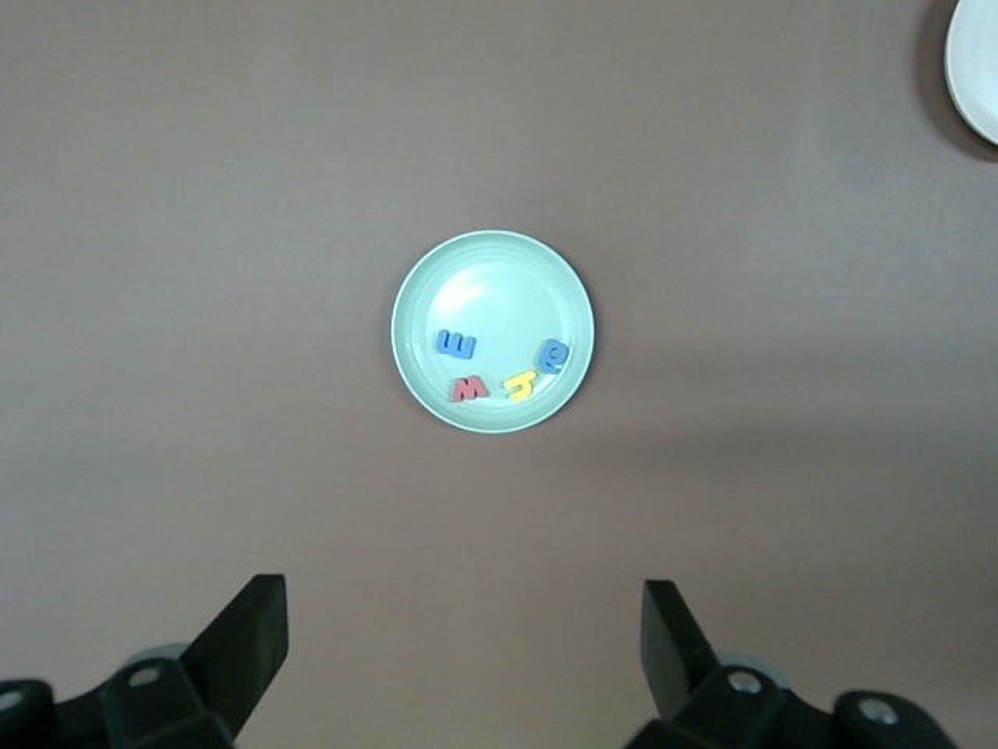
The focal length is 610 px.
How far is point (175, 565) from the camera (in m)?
0.67
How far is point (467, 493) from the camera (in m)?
0.64
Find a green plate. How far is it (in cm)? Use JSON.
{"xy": [493, 331], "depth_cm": 61.4}
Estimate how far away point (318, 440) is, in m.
0.64
